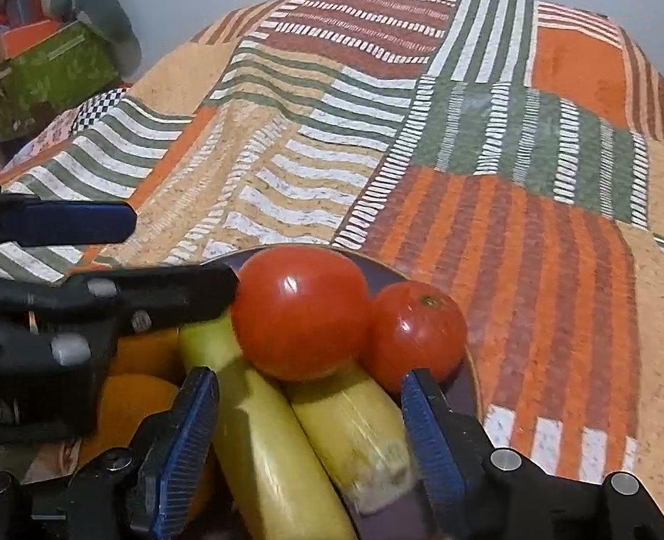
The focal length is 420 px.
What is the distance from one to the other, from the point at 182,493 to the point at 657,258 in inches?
11.52

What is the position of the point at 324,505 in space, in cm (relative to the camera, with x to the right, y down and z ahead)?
(-0.1, 7.7, 12.3)

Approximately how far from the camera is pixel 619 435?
0.494 ft

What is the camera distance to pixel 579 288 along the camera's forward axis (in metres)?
0.207

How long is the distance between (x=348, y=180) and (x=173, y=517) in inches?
10.20

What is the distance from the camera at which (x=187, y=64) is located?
1.358ft

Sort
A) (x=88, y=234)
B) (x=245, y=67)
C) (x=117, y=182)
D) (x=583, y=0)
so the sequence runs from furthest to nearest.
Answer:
1. (x=583, y=0)
2. (x=245, y=67)
3. (x=117, y=182)
4. (x=88, y=234)

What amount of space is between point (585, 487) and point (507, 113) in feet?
1.072

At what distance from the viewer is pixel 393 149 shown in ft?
1.060

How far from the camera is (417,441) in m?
0.096

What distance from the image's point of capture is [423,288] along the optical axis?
0.174 meters

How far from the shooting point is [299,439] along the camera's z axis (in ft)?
0.458

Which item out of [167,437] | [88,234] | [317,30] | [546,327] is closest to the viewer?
[167,437]

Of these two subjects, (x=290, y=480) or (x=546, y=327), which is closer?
(x=290, y=480)

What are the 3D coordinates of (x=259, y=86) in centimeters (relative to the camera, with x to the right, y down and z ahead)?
(-6.3, -16.6, 35.4)

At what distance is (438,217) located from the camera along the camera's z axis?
266 millimetres

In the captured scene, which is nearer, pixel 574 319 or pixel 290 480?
pixel 290 480

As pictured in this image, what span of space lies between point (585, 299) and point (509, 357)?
0.063m

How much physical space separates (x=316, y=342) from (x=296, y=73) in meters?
0.322

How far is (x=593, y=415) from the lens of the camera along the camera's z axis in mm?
160

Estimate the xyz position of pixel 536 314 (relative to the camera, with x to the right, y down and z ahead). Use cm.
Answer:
(10.6, 2.2, 20.0)

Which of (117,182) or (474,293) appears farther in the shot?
(117,182)

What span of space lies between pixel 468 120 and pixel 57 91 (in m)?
1.395
